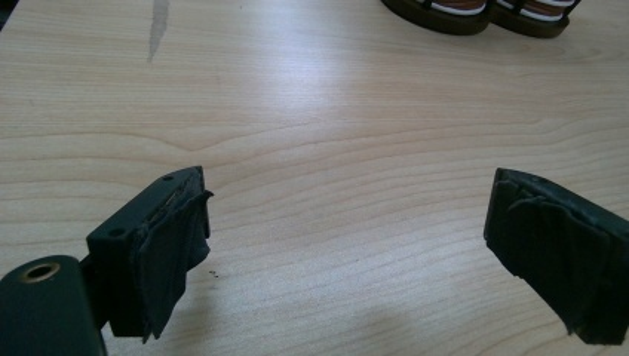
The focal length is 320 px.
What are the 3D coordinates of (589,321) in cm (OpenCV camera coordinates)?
(5.7, 3.0, 6.6)

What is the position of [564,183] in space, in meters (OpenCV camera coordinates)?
(0.141, 0.003, 0.180)

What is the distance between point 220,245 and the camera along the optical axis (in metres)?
0.119

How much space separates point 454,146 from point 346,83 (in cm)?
7.3

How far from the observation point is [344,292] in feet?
0.382

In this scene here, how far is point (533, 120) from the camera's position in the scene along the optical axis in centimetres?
21.3

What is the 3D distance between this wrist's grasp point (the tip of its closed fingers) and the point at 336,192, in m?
0.031

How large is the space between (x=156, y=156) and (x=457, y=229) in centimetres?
13.6

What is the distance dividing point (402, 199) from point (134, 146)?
121 mm

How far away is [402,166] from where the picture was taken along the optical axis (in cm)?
16.2

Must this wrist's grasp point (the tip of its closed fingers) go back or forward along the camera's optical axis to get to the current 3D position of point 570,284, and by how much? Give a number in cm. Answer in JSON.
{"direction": "back", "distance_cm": 4.4}

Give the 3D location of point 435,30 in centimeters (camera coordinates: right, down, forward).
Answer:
(10.1, -12.4, 26.9)

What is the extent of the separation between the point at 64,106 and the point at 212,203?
8.6 centimetres

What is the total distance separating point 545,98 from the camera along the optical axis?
23.5cm

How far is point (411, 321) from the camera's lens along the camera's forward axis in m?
0.115

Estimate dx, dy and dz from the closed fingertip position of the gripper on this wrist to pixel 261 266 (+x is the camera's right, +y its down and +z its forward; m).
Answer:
(-0.029, 0.025, 0.003)

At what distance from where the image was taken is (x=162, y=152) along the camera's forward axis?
0.458ft

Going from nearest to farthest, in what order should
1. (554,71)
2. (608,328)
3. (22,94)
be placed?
1. (608,328)
2. (22,94)
3. (554,71)

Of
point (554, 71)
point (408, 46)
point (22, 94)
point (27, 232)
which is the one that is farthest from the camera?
point (554, 71)

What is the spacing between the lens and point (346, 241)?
0.130 metres

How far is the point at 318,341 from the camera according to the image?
4.13 inches

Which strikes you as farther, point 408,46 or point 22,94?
point 408,46

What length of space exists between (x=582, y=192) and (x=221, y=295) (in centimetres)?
19.6

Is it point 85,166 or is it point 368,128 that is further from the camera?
point 368,128

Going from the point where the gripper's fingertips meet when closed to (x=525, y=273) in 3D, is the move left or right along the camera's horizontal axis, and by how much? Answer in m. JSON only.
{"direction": "right", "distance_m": 0.045}

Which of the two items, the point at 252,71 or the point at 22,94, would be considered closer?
the point at 22,94

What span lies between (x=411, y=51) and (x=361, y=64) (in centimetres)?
5.3
